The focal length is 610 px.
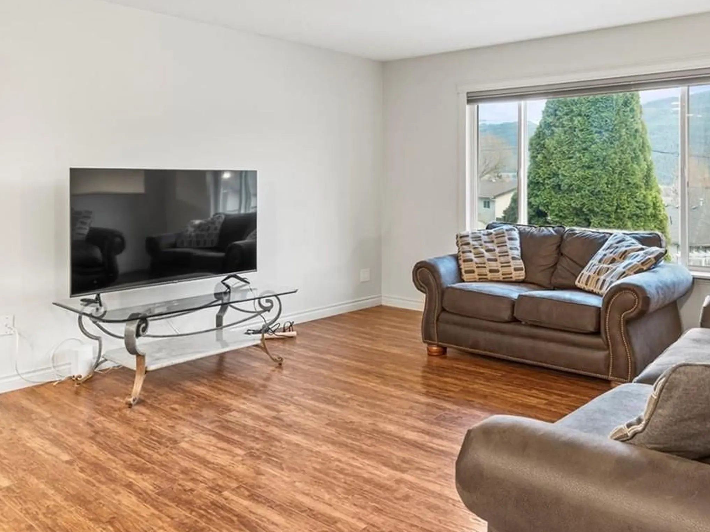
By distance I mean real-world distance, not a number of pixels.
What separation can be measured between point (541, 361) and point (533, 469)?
271 centimetres

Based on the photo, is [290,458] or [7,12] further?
[7,12]

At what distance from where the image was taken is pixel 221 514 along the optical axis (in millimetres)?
2500

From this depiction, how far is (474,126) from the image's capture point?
18.0 ft

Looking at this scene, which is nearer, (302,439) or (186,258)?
(302,439)

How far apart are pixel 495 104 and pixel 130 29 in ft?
9.89

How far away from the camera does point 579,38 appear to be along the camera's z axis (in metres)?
4.61

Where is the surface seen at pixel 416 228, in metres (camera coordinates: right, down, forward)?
(0.64, -0.39, 6.00)

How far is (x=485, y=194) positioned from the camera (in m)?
5.57

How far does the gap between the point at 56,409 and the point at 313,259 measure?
8.24 ft

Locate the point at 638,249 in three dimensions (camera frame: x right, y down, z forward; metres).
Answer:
(1.98, -0.12, 4.01)

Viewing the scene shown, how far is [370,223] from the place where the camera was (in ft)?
20.4

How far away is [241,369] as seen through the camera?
4371mm

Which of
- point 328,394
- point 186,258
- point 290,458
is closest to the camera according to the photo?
point 290,458

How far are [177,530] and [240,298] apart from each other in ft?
7.04

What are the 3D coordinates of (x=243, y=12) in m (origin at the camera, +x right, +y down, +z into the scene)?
(-0.78, -1.84, 4.40)

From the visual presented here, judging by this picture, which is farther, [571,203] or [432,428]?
[571,203]

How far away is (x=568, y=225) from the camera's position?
5016mm

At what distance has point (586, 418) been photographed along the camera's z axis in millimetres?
2042

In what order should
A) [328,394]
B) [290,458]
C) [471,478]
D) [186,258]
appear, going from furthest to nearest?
[186,258] → [328,394] → [290,458] → [471,478]

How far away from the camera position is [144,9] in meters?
4.43

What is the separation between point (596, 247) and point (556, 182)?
0.95m

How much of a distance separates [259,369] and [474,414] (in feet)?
5.35
